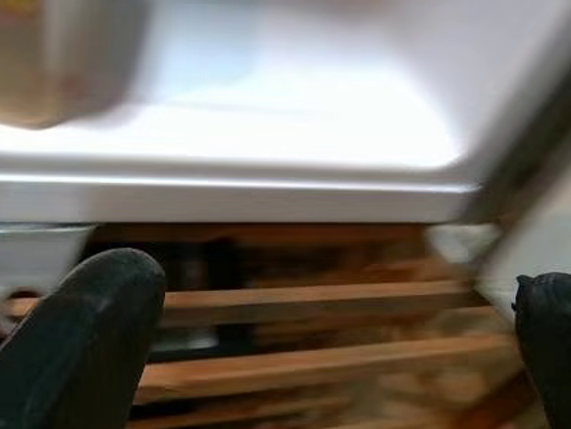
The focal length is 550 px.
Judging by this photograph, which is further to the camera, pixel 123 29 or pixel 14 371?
pixel 123 29

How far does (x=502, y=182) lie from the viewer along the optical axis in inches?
8.55

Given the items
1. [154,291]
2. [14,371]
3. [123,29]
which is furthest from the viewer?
[123,29]

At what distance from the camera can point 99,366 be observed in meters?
0.069

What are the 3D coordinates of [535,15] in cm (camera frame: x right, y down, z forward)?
(8.8, -7.0, 19.3)

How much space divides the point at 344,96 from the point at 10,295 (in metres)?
0.175

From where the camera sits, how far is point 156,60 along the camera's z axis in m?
0.254

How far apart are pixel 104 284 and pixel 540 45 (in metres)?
0.174

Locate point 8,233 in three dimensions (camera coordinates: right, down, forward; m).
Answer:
(-0.087, 0.006, 0.172)

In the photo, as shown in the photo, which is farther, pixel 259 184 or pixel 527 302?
pixel 259 184

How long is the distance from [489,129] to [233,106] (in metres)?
0.110

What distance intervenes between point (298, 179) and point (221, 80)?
7.1 centimetres

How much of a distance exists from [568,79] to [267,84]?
0.441ft

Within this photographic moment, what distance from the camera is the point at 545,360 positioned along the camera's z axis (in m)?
0.088

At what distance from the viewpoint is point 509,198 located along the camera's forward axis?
21.9 cm

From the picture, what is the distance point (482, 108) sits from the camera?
0.714 feet

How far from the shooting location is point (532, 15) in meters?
0.193

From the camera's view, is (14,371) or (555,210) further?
(555,210)

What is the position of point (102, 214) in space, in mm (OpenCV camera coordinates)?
(-63, 0, 189)

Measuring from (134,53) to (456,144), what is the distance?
148 millimetres

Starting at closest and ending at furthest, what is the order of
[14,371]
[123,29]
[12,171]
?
[14,371], [12,171], [123,29]

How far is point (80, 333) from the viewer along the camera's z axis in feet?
0.220

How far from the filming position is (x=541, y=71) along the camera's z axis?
18.9 centimetres
